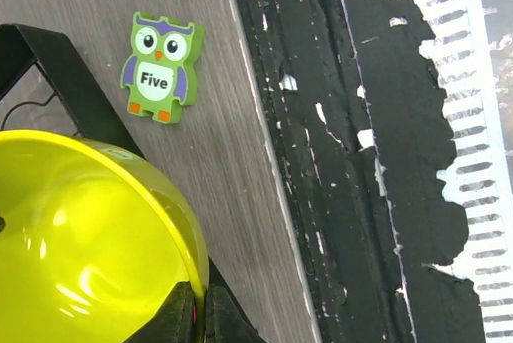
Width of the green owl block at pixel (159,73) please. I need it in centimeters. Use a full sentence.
The width across the green owl block at pixel (159,73) works out to 5.2 cm.
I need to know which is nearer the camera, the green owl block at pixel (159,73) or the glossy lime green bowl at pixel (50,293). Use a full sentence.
Between the green owl block at pixel (159,73) and the glossy lime green bowl at pixel (50,293), the one that comes first in depth is the glossy lime green bowl.
